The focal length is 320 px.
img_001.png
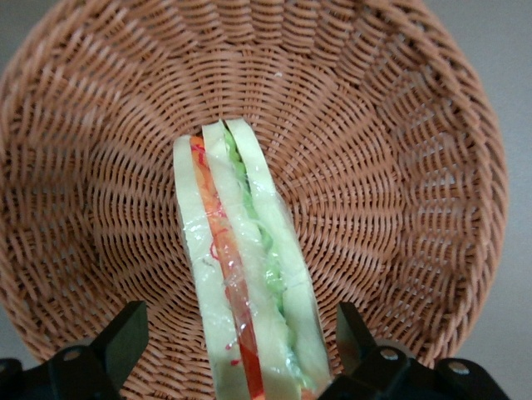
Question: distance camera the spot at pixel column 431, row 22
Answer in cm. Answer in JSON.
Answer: {"estimate_cm": 16.0}

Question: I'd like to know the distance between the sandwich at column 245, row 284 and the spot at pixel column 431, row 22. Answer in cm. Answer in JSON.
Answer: {"estimate_cm": 15.6}

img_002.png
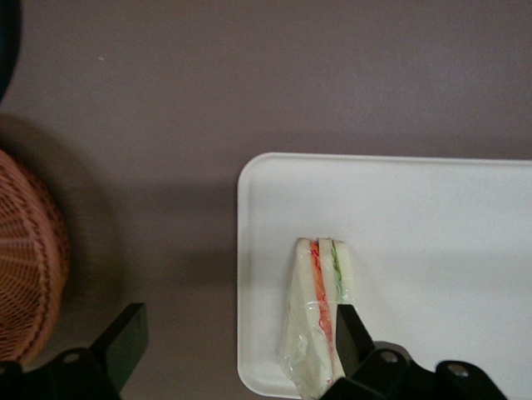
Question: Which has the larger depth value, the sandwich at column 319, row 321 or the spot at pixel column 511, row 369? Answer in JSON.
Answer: {"estimate": "spot at pixel column 511, row 369"}

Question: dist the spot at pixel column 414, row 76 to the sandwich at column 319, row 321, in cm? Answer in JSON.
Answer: {"estimate_cm": 23.1}

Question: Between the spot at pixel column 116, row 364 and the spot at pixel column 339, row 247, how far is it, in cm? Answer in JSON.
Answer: {"estimate_cm": 23.8}

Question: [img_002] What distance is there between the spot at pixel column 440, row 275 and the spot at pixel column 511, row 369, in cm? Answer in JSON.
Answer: {"estimate_cm": 12.8}

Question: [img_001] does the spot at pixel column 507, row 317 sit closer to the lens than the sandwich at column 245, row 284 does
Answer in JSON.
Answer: {"estimate": false}

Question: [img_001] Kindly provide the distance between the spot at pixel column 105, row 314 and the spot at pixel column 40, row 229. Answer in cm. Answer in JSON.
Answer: {"estimate_cm": 7.0}

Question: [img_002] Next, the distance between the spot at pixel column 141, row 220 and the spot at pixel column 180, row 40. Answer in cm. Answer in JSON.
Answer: {"estimate_cm": 18.2}

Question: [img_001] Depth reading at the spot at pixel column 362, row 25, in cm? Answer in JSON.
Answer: {"estimate_cm": 17.2}

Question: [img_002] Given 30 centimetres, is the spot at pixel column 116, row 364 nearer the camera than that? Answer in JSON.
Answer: {"estimate": true}

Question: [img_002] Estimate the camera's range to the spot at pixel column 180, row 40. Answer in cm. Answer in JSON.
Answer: {"estimate_cm": 29.9}

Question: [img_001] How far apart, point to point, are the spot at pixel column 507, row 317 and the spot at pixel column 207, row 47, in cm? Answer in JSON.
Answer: {"estimate_cm": 29.5}

